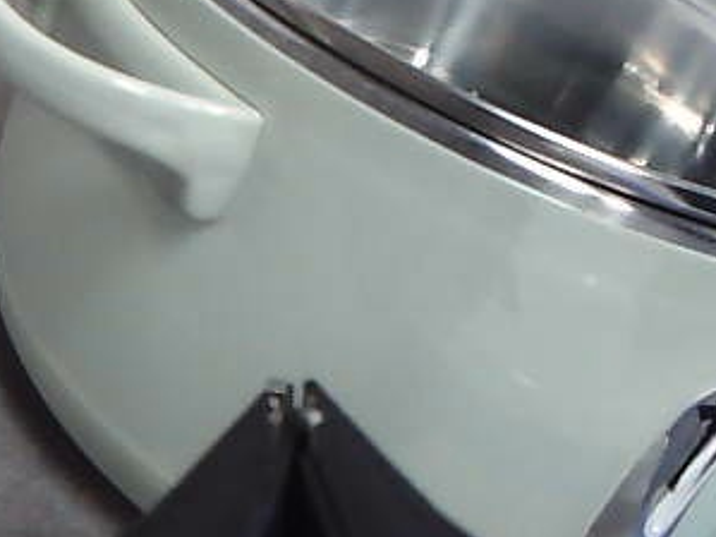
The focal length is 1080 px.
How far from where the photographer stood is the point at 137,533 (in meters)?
0.093

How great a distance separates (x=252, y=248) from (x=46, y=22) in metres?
0.071

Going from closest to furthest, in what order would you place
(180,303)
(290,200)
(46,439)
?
(290,200) < (180,303) < (46,439)

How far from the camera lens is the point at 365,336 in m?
0.203

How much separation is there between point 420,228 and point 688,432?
0.065 meters

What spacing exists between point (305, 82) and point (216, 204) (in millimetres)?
31

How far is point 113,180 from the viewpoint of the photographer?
0.725 feet

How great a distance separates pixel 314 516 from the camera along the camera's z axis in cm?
10.5

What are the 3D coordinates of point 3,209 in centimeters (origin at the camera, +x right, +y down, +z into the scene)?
(-8.8, -1.5, 26.6)

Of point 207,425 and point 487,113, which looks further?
point 207,425

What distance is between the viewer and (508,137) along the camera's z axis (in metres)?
0.177

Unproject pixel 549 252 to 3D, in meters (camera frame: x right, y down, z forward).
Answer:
(0.032, -0.003, 0.185)

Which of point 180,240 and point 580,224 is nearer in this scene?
point 580,224

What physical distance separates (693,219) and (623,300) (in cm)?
1.8

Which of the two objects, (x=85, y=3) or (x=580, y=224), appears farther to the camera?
(x=85, y=3)

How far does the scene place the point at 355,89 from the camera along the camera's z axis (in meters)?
0.181

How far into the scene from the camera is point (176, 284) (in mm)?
218

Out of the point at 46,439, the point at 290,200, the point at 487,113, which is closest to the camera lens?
the point at 487,113

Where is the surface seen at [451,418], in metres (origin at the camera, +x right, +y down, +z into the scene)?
(0.017, 0.028, 0.205)

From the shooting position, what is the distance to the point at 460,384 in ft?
0.661

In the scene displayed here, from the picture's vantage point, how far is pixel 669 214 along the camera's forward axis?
0.596 ft
